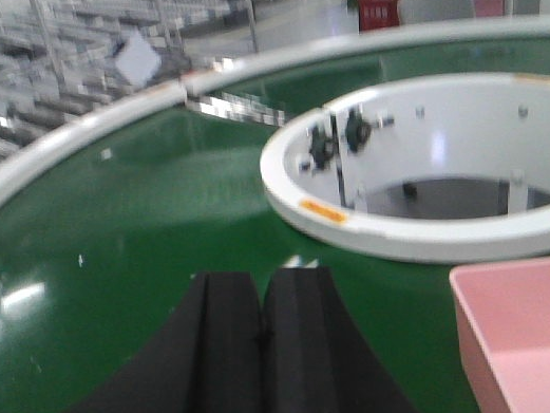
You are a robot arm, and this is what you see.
Can you tell if the surface at column 194, row 271 is closer to the camera than the green belt at column 94, row 217? If it isn't there, say "not visible".
Yes

Locate the pink bin with one point. If it isn't there, say "not visible".
column 537, row 344

